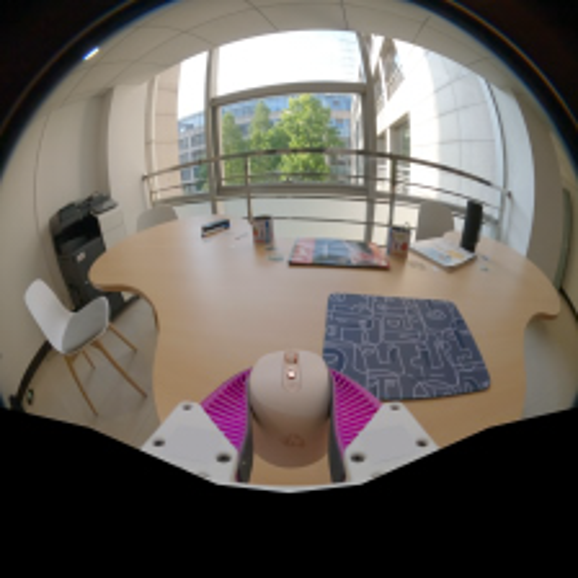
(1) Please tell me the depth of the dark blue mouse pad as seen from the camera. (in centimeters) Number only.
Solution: 33.0
